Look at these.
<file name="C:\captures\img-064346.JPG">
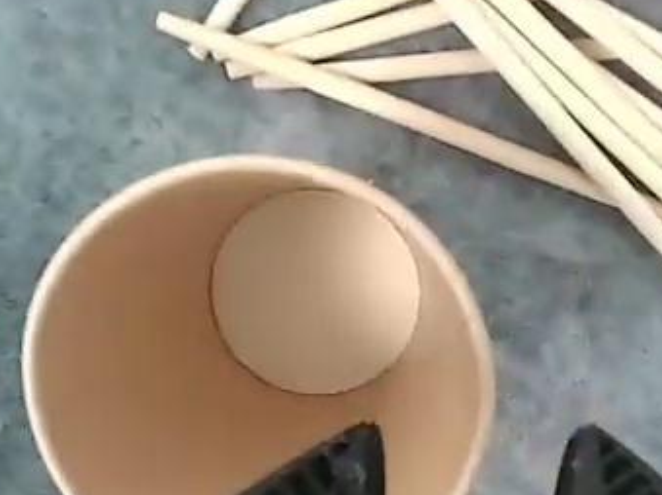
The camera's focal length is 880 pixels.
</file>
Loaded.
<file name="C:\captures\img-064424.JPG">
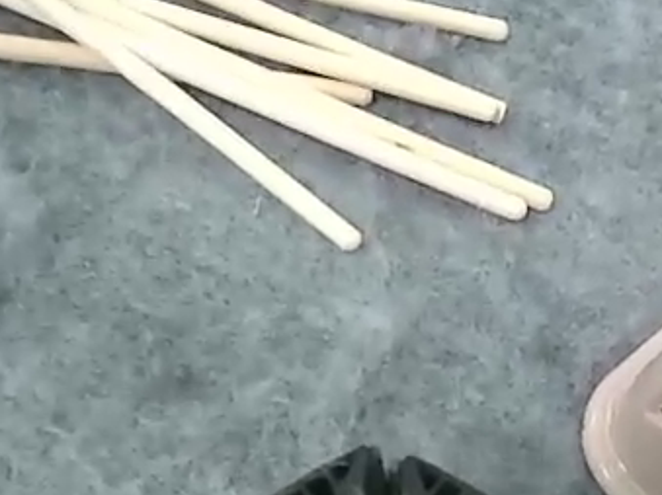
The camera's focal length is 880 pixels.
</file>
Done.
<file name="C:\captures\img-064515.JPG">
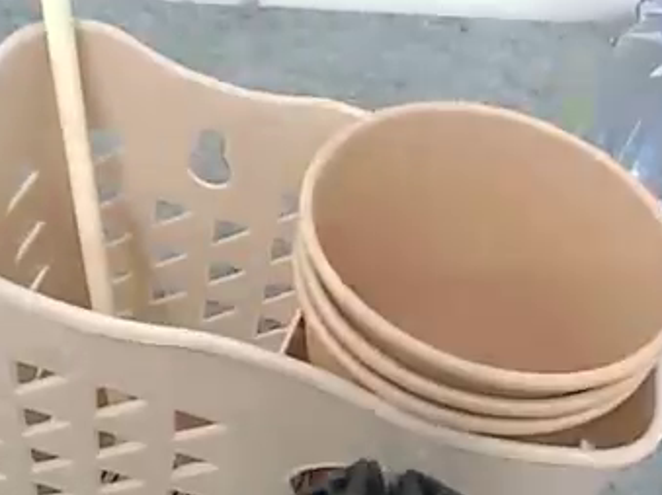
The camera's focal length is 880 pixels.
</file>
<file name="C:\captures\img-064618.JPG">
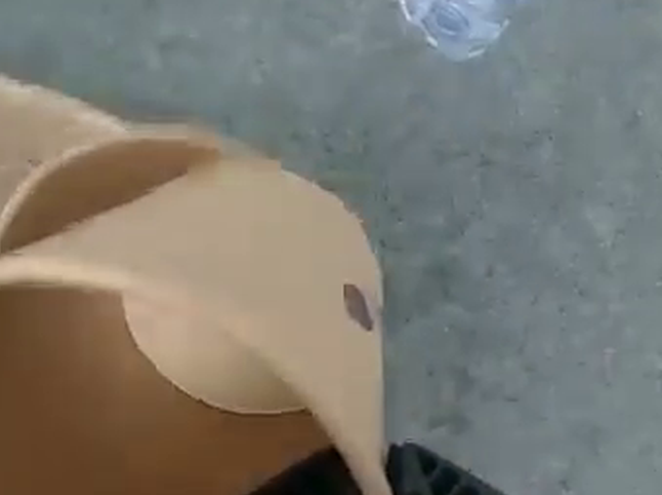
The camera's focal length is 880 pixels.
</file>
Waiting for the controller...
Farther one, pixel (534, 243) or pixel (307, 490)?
Pixel (534, 243)

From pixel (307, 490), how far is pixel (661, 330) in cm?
36.5 cm

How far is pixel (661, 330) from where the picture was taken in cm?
44.2 cm

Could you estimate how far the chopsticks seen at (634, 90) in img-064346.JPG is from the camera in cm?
21.7 cm

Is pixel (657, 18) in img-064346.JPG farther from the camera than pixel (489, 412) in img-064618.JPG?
No

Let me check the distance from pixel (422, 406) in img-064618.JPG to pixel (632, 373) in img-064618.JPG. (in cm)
11.7 cm

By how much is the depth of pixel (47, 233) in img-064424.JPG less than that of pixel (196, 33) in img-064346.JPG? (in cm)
3.1 cm

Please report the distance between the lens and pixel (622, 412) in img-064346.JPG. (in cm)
23.2 cm

